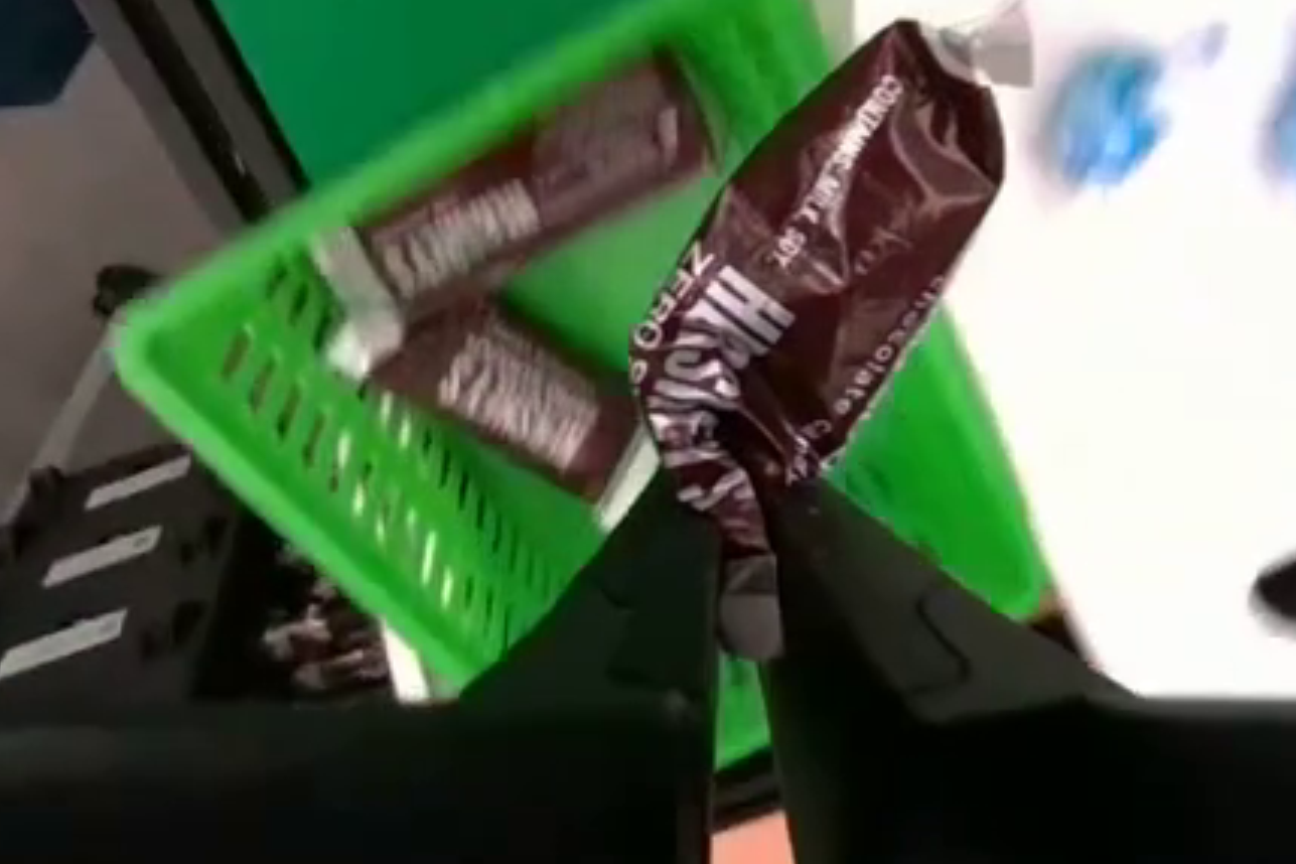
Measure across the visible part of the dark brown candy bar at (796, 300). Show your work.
Real size ≈ 2.2 cm
Endpoints: (689, 248), (904, 352)
Size in the image = sqrt((904 - 689)^2 + (352 - 248)^2) = 239 px
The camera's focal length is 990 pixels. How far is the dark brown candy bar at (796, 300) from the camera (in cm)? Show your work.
Distance from the camera = focal length * real size / size in the image = 990 * 2.2 / 239 = 9.1 cm
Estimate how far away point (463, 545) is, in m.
0.207
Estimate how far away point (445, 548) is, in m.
0.199
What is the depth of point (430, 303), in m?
0.192
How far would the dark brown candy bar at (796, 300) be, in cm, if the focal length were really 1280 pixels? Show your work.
Distance from the camera = focal length * real size / size in the image = 1280 * 2.2 / 239 = 11.8 cm
